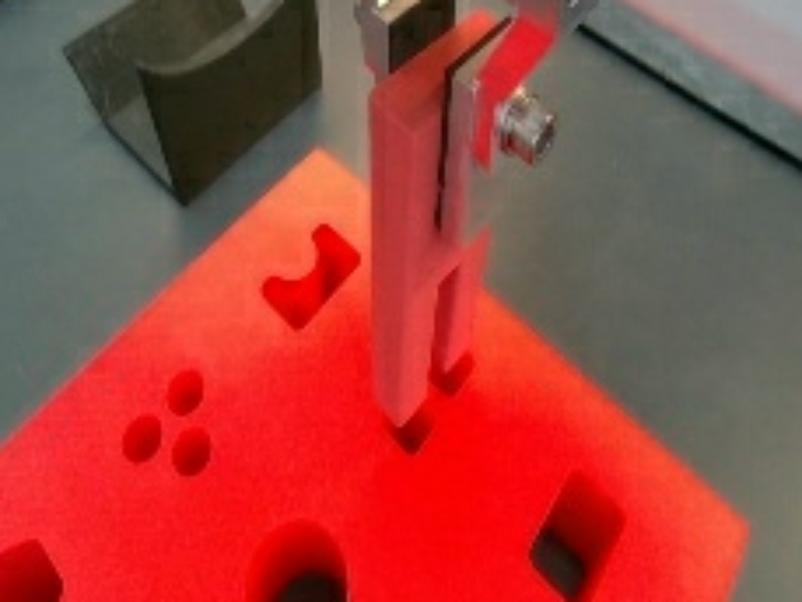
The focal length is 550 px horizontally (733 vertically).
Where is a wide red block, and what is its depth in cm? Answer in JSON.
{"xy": [600, 582], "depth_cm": 19.2}
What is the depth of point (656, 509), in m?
0.204
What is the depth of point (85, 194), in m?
0.328
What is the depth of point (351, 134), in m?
0.361
